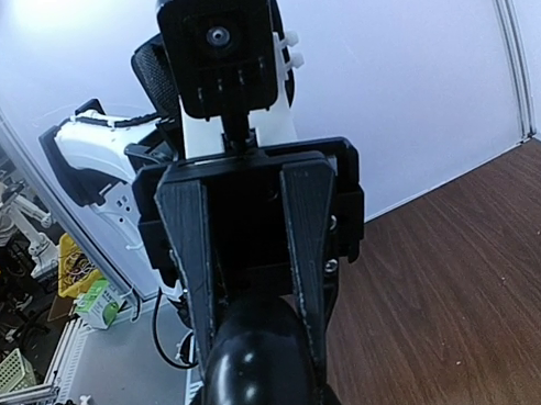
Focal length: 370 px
Measured from the camera, the closer of the surface at x=489, y=386 and the surface at x=32, y=404 is the surface at x=489, y=386.
The surface at x=377, y=378 lies at roughly 452 mm from the camera.
Measured from the camera, the surface at x=148, y=188 is 157 mm away.
The camera sees the surface at x=515, y=42 at a depth of 611 mm.
The camera sees the surface at x=465, y=149 at a depth of 732 mm.
Looking through the camera, the surface at x=431, y=23 is about 605 mm away.
A straight line from the surface at x=431, y=23 to the surface at x=32, y=404 would be 1209 mm long.
Straight-line distance, the surface at x=515, y=42 to the surface at x=489, y=386: 654 mm.
